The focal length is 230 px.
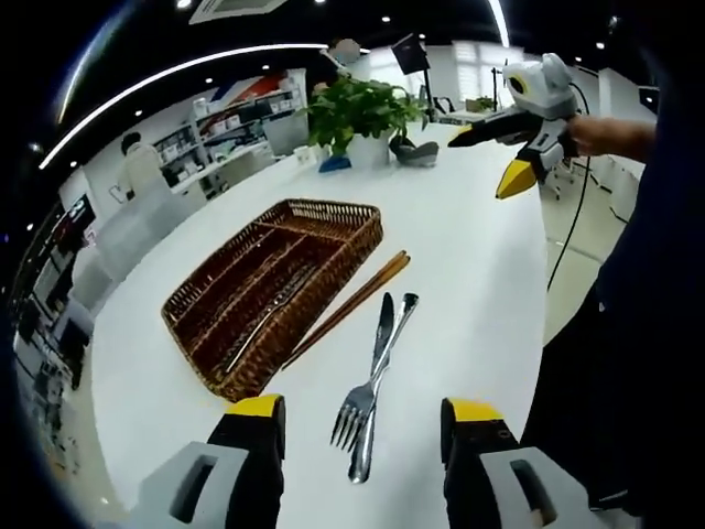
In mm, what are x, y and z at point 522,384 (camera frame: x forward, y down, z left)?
(186, 105, -165)

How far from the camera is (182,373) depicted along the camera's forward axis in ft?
0.828

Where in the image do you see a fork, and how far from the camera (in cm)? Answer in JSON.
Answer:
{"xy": [360, 403], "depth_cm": 19.9}

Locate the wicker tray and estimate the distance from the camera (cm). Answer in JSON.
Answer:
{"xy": [275, 292], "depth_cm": 32.6}

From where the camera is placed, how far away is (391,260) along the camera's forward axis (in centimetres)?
34.5

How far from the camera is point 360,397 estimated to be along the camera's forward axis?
0.670 ft

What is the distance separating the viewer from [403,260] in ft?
1.120

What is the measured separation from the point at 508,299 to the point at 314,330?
0.828 feet

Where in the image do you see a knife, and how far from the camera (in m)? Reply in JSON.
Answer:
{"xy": [365, 450], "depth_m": 0.175}

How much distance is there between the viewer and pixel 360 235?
1.081 feet

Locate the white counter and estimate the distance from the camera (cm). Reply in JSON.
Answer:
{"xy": [474, 276], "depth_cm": 30.1}

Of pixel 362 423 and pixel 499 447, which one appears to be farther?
pixel 362 423

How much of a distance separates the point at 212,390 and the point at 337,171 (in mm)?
701

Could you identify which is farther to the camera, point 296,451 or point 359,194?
point 359,194

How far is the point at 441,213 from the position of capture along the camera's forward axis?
1.386ft

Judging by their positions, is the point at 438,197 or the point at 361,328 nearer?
the point at 361,328

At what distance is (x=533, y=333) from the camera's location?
221 mm

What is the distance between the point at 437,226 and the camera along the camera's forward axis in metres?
0.393

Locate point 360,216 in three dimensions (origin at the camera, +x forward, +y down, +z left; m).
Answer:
(0.401, -0.118, 0.007)

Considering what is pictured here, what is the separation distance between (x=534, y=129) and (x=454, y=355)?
302 mm

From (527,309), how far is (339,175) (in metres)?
0.617
